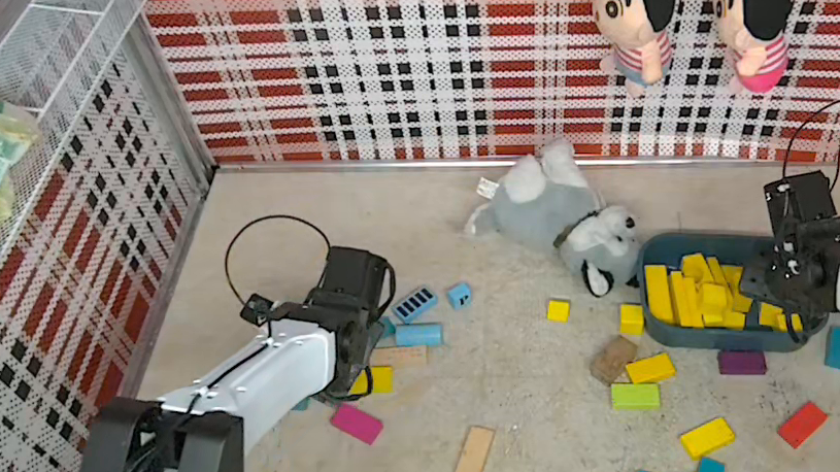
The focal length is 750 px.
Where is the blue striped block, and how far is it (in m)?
(417, 300), 1.054 m
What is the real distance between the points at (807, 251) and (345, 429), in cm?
59.7
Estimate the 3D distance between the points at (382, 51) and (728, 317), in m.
0.628
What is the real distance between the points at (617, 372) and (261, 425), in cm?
52.7
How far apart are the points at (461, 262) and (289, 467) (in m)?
0.366
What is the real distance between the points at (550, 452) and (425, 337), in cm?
23.0
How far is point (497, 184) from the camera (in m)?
1.089
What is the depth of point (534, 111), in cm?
122.8
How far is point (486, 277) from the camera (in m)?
1.094
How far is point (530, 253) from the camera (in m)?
1.123
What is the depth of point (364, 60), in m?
1.132
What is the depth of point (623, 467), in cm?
91.6
